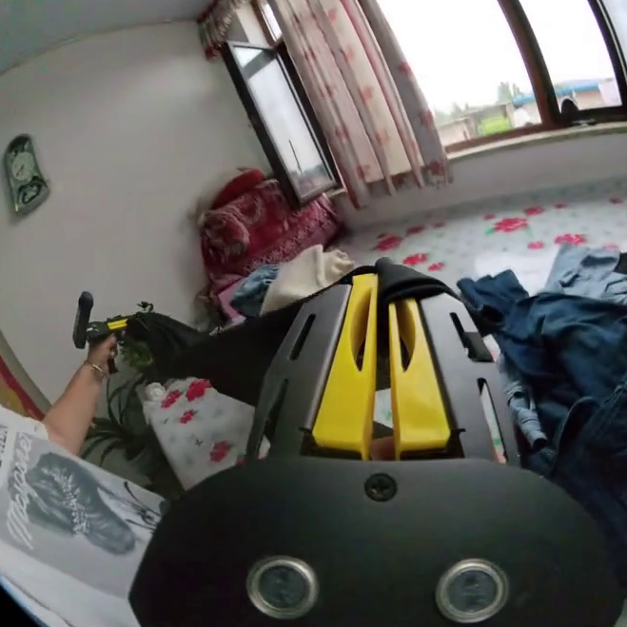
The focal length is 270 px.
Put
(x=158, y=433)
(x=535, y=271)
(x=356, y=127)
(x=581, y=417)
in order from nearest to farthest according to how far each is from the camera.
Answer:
(x=581, y=417)
(x=535, y=271)
(x=158, y=433)
(x=356, y=127)

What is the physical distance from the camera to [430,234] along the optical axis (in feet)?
4.354

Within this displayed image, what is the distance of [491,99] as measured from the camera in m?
1.047

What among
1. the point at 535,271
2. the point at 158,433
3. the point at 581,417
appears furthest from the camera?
the point at 158,433

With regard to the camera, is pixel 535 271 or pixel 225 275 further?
pixel 225 275

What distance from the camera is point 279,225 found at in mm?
1740

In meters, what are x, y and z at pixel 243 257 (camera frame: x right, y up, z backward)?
(-0.449, 0.339, -1.648)

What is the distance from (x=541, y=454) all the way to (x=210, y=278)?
1.967 m

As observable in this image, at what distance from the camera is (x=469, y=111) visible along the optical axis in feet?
3.858

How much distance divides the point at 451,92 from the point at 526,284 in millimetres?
1414

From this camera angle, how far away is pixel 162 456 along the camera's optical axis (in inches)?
34.41

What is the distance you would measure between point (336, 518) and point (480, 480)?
0.096 feet

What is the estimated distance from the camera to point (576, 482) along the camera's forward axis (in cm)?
17.8

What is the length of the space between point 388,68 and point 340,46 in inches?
14.74

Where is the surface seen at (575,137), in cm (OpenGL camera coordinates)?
(134.0, 92.0, -74.0)

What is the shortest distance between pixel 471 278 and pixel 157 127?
223.1 cm

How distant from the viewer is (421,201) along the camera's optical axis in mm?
1539

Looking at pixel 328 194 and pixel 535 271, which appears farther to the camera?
pixel 328 194

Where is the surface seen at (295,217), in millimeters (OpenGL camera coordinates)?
(-143, 662, -1806)

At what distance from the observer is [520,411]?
34.2 cm

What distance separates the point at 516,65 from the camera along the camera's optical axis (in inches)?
32.01

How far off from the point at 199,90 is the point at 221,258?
4.691 ft

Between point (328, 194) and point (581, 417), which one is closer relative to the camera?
point (581, 417)
